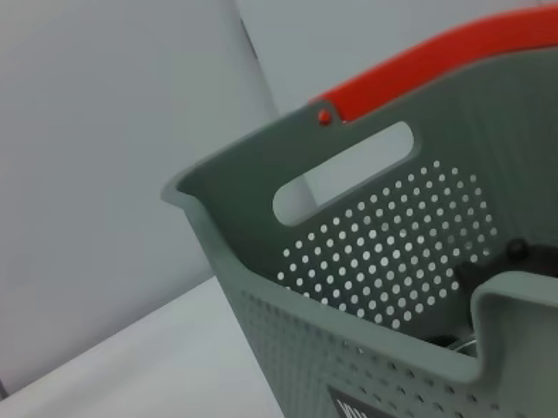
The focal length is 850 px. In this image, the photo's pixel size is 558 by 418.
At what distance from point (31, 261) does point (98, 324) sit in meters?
0.10

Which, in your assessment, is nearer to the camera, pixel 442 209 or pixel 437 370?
pixel 437 370

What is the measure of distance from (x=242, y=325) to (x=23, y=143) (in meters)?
0.44

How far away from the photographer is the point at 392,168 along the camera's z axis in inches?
22.10

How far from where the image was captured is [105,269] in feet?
2.89

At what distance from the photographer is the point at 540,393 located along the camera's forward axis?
24.6 cm

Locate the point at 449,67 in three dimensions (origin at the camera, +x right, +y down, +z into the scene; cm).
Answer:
(11.2, -9.4, 56.1)

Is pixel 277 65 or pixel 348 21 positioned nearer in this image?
pixel 348 21

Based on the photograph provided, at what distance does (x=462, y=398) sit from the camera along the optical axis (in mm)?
283

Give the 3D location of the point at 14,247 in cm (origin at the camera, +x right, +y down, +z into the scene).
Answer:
(-25.8, 3.8, 84.1)

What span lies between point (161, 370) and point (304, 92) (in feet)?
1.01

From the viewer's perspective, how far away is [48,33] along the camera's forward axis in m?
0.82

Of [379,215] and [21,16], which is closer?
[379,215]

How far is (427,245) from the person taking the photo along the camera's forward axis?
1.887 feet

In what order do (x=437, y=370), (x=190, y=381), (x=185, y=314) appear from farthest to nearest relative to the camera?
(x=185, y=314), (x=190, y=381), (x=437, y=370)

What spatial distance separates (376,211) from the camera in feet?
1.83

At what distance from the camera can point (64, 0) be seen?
0.82 meters

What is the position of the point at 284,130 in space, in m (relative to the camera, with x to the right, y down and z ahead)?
(0.004, -0.048, 0.525)

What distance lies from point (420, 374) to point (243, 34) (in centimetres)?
65.0

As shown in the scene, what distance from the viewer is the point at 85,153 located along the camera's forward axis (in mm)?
850

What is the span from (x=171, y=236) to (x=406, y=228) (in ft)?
1.28

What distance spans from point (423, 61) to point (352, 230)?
12.0 centimetres

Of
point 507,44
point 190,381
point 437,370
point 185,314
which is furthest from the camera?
point 185,314
